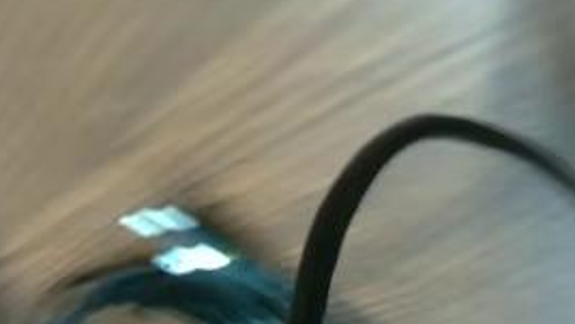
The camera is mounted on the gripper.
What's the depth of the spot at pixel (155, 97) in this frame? Approximately 249 mm.
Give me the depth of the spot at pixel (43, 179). 298 mm, roughly.
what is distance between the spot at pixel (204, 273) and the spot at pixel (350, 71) Looks like 113 mm.
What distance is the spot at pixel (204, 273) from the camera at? 280 mm.
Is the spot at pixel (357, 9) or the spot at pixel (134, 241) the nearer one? The spot at pixel (357, 9) is closest.
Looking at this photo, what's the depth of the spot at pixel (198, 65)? 234 mm.
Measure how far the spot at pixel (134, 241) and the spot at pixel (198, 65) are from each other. roughly 92 mm
